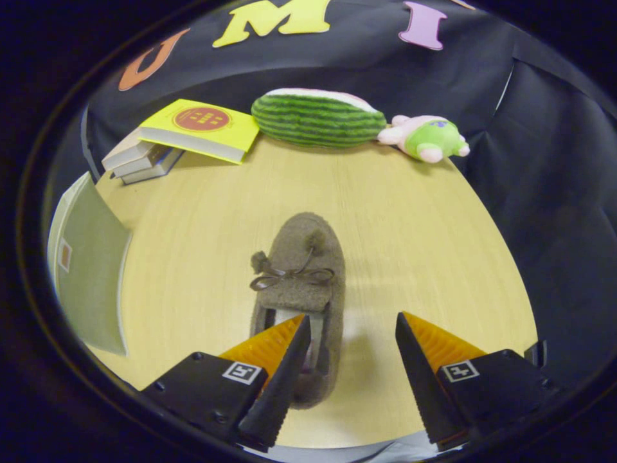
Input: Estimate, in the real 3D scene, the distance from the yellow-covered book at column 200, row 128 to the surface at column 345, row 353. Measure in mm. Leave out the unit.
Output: 486
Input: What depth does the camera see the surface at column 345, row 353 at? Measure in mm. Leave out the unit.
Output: 183
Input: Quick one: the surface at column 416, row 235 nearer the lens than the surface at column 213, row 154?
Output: Yes.
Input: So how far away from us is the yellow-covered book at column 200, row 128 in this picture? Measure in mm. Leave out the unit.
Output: 324
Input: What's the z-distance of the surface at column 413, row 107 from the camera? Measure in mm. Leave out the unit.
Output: 516
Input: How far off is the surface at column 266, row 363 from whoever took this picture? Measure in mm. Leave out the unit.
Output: 85
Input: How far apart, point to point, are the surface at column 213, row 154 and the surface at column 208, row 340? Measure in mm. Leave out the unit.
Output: 362
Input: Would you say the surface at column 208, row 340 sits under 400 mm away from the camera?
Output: Yes.
